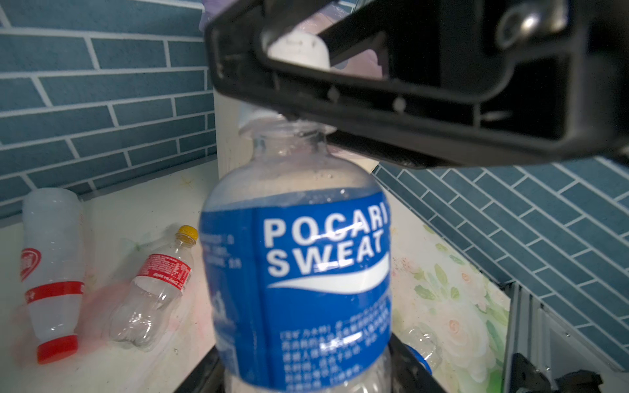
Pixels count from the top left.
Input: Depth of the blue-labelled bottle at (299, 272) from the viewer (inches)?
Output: It's 2.3 in away.
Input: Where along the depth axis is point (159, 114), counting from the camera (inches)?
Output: I'd say 15.1 in.
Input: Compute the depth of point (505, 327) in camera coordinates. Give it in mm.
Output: Estimated at 503 mm.
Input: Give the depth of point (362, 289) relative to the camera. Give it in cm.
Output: Its depth is about 6.4 cm.
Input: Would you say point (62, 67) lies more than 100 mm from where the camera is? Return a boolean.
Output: True
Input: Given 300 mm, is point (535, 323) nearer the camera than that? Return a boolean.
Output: False
